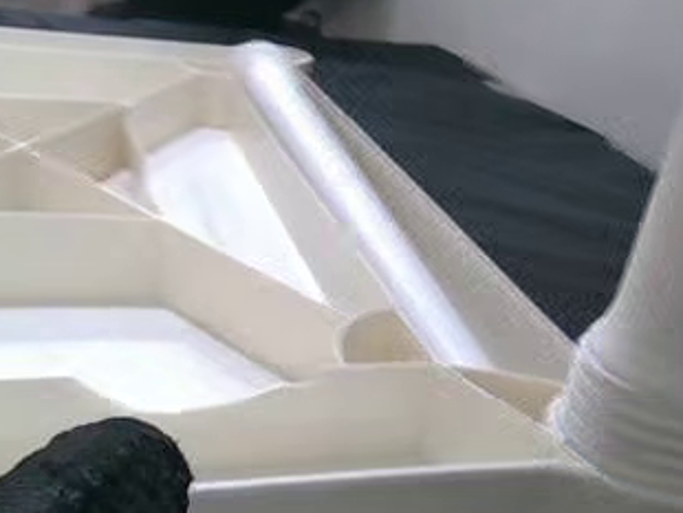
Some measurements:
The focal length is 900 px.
(1) Which of these two is further from the camera: point (263, 58), point (609, 432)?
[1] point (263, 58) [2] point (609, 432)
Solution: 1
(2) What's the range from the camera to point (78, 291)?
[1] 32.3cm [2] 48.8cm
Solution: 1
(3) Along the viewing direction, how far away is point (210, 203)?
[1] 21.1cm [2] 88.9cm [3] 182.6cm [4] 43.3cm
Solution: 4
(4) What's the as-the-crow-flies distance from point (560, 476) to point (263, 58)?
[1] 35.0cm [2] 20.0cm [3] 6.5cm [4] 11.4cm
Solution: 1
(5) Camera distance of point (677, 370)?
[1] 22.4cm [2] 15.9cm
Solution: 1
(6) Tell me the distance from the camera to point (644, 419).
[1] 15.5cm [2] 22.8cm
Solution: 2
(7) What depth would a depth sensor at the camera report for point (560, 476)?
[1] 37.0cm [2] 23.4cm
Solution: 2
